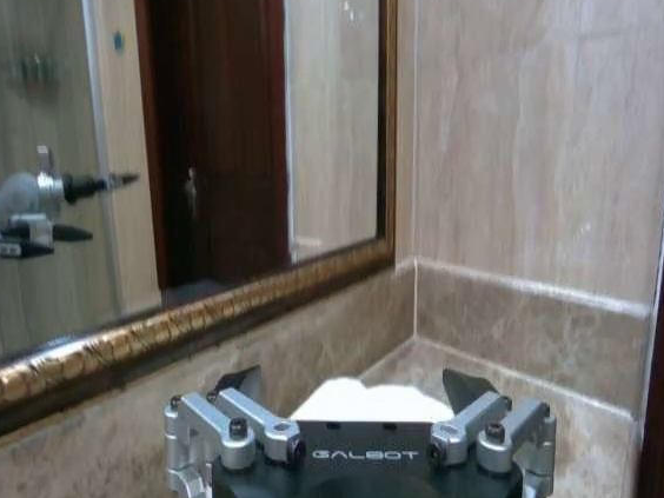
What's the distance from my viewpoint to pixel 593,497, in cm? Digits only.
42.1
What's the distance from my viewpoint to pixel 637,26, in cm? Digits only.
51.2
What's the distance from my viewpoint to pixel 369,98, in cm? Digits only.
78.5
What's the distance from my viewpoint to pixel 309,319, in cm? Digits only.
52.2
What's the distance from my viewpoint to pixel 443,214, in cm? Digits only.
70.5
